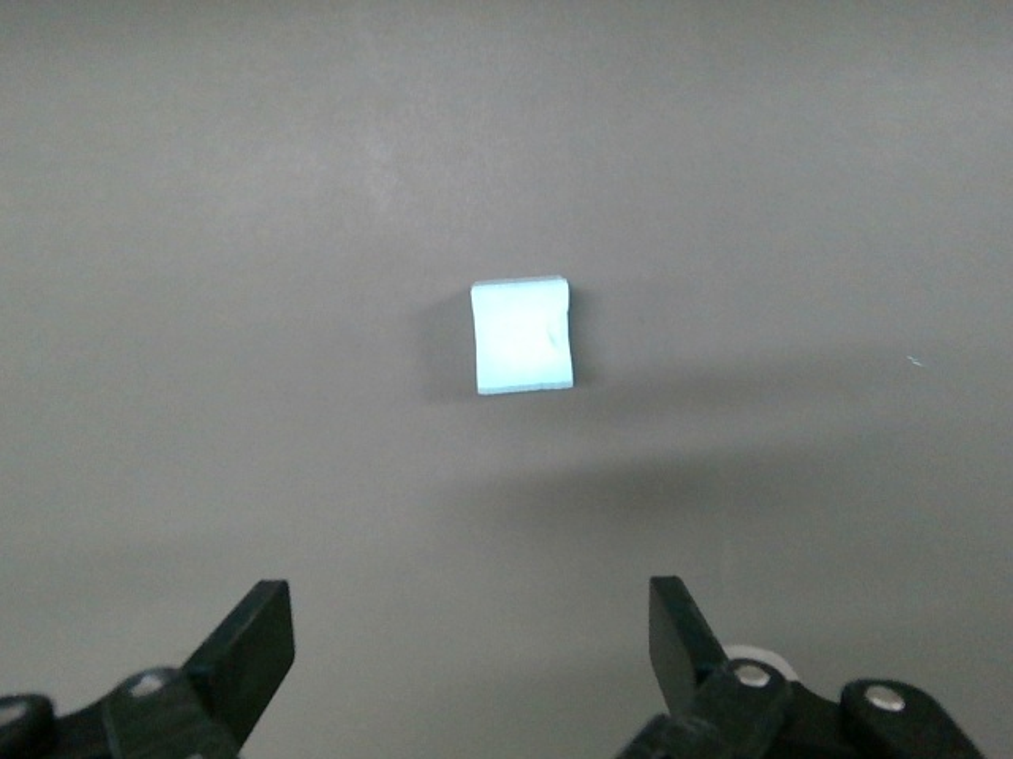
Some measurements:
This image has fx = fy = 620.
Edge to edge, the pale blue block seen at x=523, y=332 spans 0.054 meters.
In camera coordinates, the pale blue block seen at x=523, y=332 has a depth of 0.358 meters.
